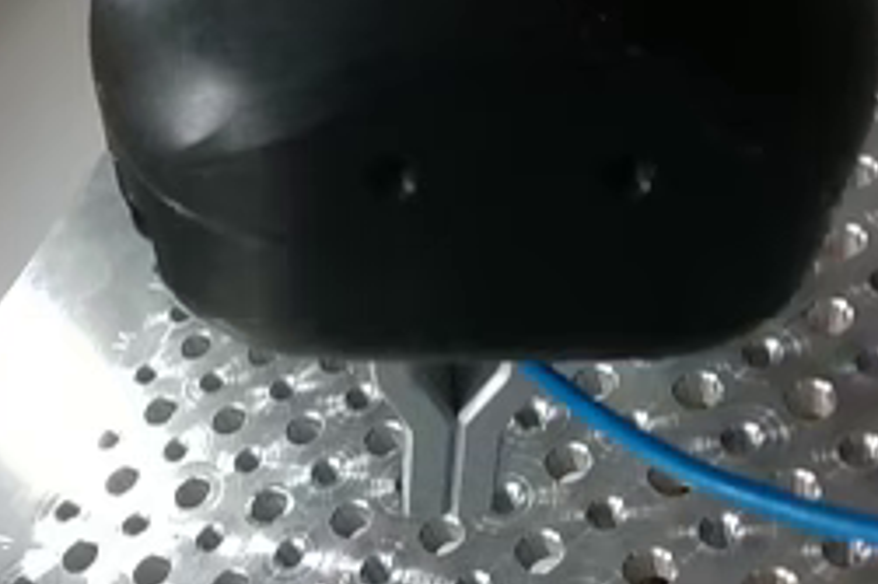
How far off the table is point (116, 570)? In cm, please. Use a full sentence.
Point (116, 570) is 0.0cm above the table.
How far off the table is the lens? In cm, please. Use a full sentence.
The lens's height over the table is 17.4cm.
